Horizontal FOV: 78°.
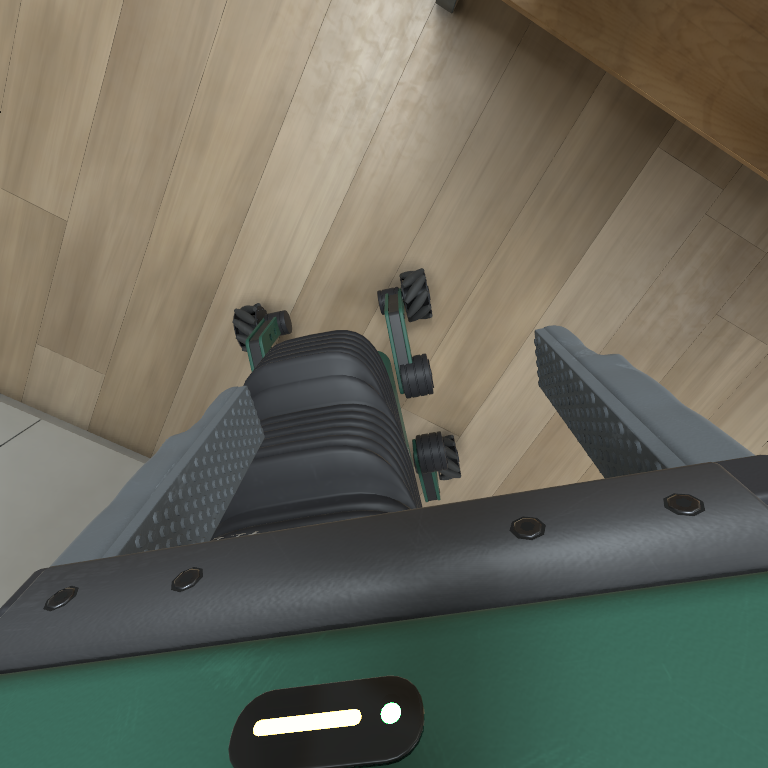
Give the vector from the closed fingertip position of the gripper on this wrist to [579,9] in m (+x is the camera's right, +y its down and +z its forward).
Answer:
(0.328, -0.635, 0.621)

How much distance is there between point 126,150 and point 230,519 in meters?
0.922

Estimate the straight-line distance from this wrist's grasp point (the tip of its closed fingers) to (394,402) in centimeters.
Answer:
71.9

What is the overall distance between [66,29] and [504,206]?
3.324ft

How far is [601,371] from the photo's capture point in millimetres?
130

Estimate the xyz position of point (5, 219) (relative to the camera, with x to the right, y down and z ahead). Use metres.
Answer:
(-0.918, -0.399, 1.155)

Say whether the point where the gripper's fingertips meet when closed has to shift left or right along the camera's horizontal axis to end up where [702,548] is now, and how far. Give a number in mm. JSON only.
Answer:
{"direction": "right", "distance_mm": 35}

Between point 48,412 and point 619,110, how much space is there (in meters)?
1.646

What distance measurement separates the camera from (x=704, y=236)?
113.1 centimetres

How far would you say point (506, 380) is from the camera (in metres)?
1.284

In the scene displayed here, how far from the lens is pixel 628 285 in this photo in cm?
117.9

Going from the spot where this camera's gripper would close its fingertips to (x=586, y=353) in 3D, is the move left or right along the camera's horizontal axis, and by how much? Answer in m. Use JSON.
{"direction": "right", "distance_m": 0.058}

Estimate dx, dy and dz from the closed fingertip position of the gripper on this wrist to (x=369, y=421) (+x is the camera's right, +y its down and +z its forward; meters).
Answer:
(-0.025, 0.054, 0.515)

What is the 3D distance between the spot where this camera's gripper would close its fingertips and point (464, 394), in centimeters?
113.8

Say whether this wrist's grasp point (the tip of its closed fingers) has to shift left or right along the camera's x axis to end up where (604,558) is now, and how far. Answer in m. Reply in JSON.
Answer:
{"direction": "right", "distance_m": 0.024}

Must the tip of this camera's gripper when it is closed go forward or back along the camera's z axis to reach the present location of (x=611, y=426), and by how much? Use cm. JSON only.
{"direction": "back", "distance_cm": 7.4}

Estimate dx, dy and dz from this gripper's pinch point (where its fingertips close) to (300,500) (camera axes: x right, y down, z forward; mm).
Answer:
(-116, 157, 460)

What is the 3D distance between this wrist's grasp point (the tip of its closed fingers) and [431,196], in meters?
1.030

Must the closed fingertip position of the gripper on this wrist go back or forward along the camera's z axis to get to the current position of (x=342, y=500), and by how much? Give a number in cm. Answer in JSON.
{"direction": "forward", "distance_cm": 44.9}

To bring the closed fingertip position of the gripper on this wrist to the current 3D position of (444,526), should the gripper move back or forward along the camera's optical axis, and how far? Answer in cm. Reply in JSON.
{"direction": "back", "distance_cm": 11.6}
